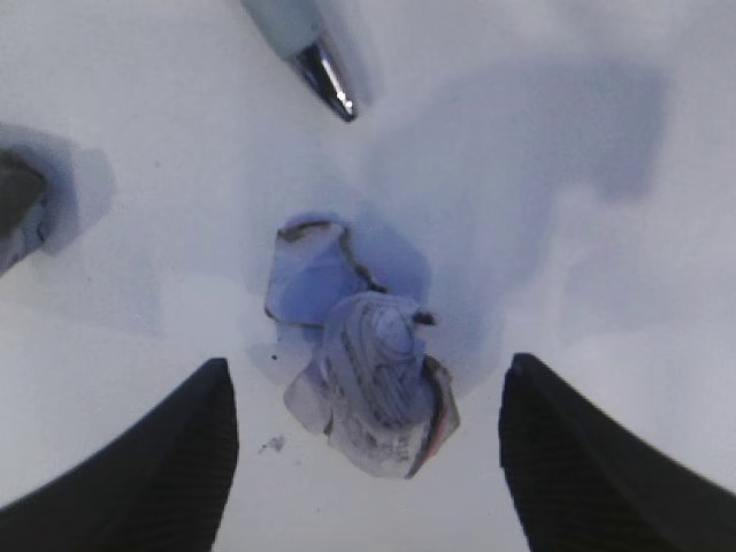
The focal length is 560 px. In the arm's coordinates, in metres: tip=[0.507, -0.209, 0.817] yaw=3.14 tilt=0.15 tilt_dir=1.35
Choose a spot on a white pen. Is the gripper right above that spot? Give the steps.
White pen: pixel (290, 23)
Where the gripper would land: (364, 372)
Error right in the image ≈ -0.013 m
Error up in the image ≈ 0.067 m
Image right, in the arm's axes = (cos(yaw), sin(yaw)) = (cos(3.14), sin(3.14)) = (-1.000, 0.002)
Image up, in the arm's axes = (-sin(yaw), cos(yaw)) = (-0.002, -1.000)
Move = error right × image right + error up × image up = -0.013 × (-1.000, 0.002) + 0.067 × (-0.002, -1.000) = (0.013, -0.067) m
Goal = tip + move = (0.507, -0.209) + (0.013, -0.067) = (0.520, -0.276) m
Distance to move = √(0.013² + (-0.067)²) = 0.068 m
Lined up (within 0.02 m)? 0.068 ≥ 0.02, so no
